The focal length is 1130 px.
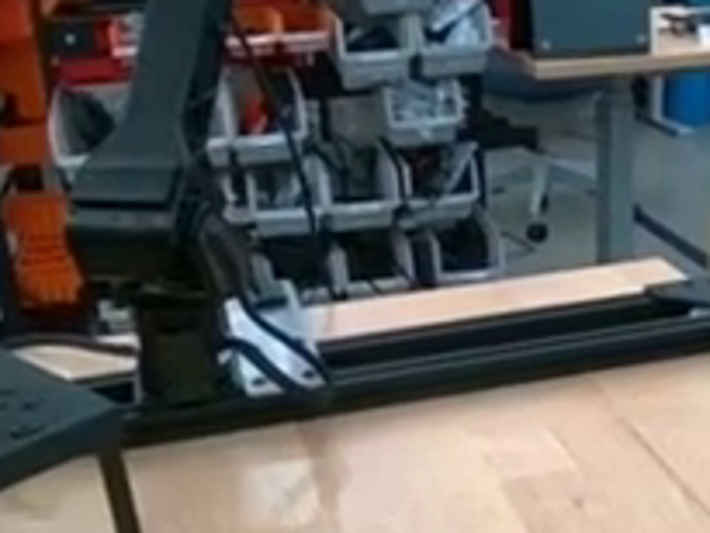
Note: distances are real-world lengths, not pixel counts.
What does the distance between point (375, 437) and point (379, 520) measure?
0.09m

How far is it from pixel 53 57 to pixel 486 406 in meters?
1.90

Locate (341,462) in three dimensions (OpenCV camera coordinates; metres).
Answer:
(-0.007, 0.112, 0.633)

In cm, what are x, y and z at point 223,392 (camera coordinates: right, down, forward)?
(-7.8, 7.8, 68.5)

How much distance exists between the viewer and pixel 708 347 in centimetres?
72.2

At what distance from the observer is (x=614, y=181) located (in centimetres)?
276.9

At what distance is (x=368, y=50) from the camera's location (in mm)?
2262

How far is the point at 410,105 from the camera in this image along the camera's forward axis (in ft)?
7.58

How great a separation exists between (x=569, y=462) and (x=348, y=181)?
5.942 feet

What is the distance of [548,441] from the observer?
0.63 meters

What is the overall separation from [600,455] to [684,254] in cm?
284.5

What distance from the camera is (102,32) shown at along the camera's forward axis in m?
2.33

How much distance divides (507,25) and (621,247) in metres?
0.76

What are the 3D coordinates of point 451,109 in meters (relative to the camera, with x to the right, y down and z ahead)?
(0.204, -0.316, 2.326)

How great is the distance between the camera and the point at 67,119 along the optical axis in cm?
234.3

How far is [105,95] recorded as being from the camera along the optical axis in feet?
7.73

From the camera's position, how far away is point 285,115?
228.6 centimetres

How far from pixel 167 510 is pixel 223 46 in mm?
269
